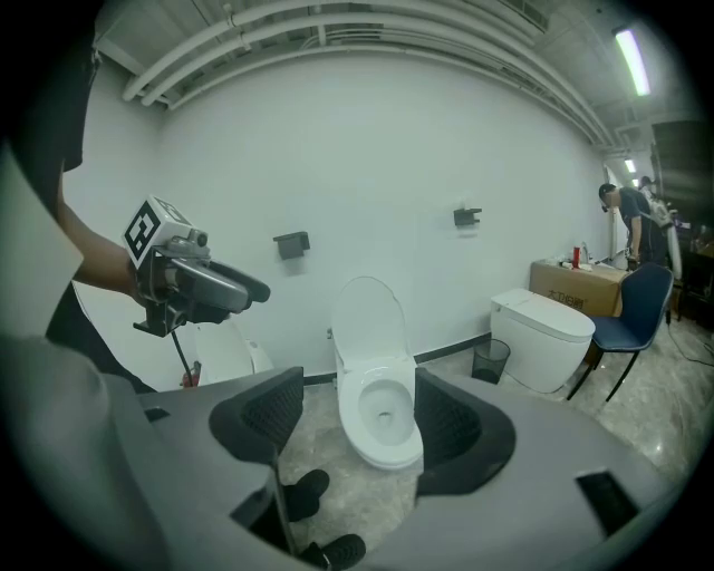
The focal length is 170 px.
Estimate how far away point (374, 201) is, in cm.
94.4
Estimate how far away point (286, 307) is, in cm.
105.4
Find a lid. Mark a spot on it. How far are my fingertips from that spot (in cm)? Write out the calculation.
Where the fingertips would meet: pixel (347, 365), depth ≈ 10.7 cm
Lid: pixel (368, 318), depth ≈ 79.6 cm
Ahead = object depth - fingertip depth = 79.6 - 10.7 = 68.9 cm
Right of the fingertips ≈ 5.7 cm
Down from the fingertips ≈ 10.2 cm
Distance = √(ahead² + right² + down²) = √(68.9² + 5.7² + 10.2²) = 69.9 cm
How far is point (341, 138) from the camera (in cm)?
83.6
